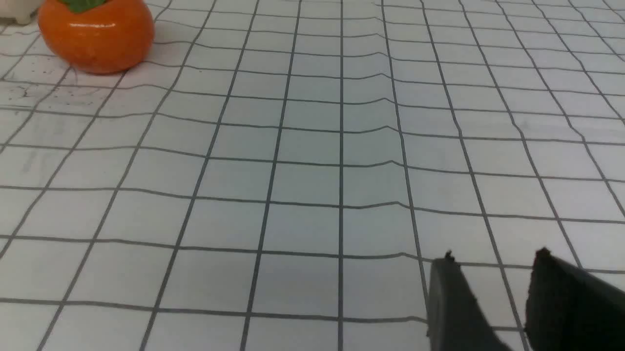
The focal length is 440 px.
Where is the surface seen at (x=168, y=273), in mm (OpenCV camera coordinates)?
(-85, 50, 245)

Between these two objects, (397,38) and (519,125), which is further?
(397,38)

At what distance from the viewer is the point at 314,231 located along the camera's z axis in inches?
10.66

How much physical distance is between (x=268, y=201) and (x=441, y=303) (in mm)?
206

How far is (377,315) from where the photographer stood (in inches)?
9.11

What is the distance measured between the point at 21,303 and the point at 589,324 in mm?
253

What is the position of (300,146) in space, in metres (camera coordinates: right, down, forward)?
(-0.016, -0.028, 0.328)

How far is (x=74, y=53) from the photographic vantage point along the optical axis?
353mm

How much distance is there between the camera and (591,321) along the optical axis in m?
0.086

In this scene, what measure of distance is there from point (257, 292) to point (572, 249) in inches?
7.43

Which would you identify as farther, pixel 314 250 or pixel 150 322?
pixel 314 250

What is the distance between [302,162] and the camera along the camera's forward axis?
1.034 ft

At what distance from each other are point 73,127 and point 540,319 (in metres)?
0.336

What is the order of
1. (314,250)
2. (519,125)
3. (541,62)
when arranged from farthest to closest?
(541,62) > (519,125) > (314,250)

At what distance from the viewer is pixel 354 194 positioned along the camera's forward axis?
0.294 m

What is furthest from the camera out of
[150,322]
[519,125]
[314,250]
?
[519,125]

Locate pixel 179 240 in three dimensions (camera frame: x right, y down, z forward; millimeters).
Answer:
(-84, 33, 262)

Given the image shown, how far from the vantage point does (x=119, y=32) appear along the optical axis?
352 millimetres

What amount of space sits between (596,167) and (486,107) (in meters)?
0.096

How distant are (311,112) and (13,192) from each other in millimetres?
213

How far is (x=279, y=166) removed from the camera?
311 millimetres

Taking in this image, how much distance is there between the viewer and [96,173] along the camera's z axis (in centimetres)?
29.8

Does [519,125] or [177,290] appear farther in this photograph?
[519,125]
